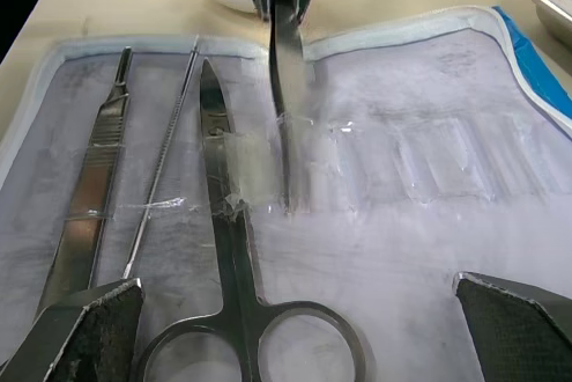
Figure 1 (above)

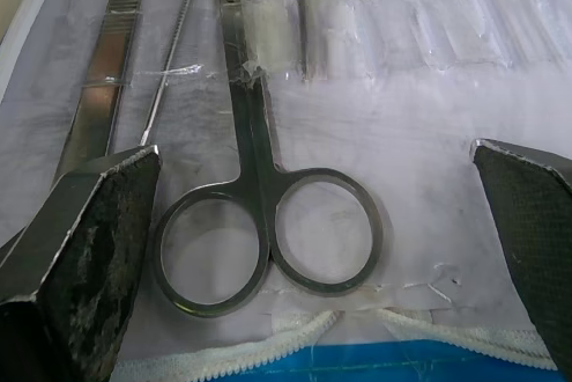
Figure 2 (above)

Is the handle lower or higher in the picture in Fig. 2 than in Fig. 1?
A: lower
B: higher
B: higher
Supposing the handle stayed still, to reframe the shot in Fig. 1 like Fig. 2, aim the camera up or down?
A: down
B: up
A: down
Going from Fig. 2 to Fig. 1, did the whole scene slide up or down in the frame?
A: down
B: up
A: down
